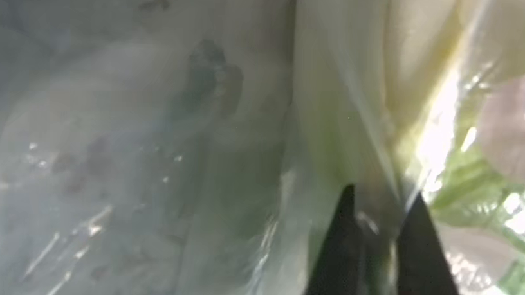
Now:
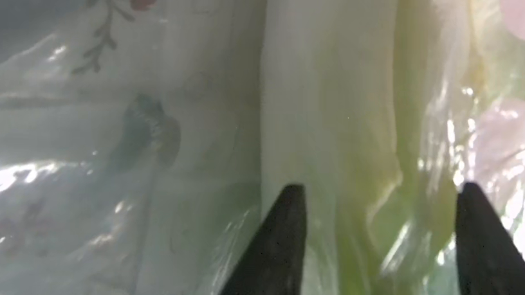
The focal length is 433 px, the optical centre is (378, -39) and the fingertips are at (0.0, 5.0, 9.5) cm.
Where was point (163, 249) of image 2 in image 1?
[215, 203]
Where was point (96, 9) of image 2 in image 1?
out of view
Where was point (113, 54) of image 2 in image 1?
out of view
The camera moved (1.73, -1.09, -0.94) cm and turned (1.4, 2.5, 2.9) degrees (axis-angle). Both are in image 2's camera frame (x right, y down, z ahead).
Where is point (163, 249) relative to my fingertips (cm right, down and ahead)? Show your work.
Match in image 1: (215, 203)
Lens distortion: small
Corrected for the turn = (215, 203) rotated by (-1.4, -2.5, -2.9) degrees = (204, 230)
Parallax in x = 204 - 163 = 41 px
Pixels from centre = 204 - 378 = -174 px
Depth = (focal length * move right - pixels from centre * move ahead) / parallax = (433 * 1.73 - (-174) * (-0.94)) / 41 = (749.09 - 163.56) / 41 = 585.53 / 41 = 14.3 cm
Right of the camera: about -7.1 cm
Down from the camera: about 8.9 cm
Offset = (right, down, depth) - fingertips = (-7.1, 8.9, 14.3) - (0.0, 5.0, 9.5) = (-7.1, 3.9, 4.8) cm
Between the fingers? no
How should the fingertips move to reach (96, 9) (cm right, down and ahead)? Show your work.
Match in image 1: out of view, so can't triangulate
Depth by eye: about 11.0 cm
Right of the camera = (x - centre x) * depth / focal length = (96 - 378) * 11.0 / 433 = -7.2 cm
Down from the camera = (y - centre y) * depth / focal length = (9 - (-39)) * 11.0 / 433 = 1.2 cm
Offset = (right, down, depth) - fingertips = (-7.2, 1.2, 11.0) - (0.0, 5.0, 9.5) = (-7.2, -3.8, 1.5) cm
Between the fingers? no
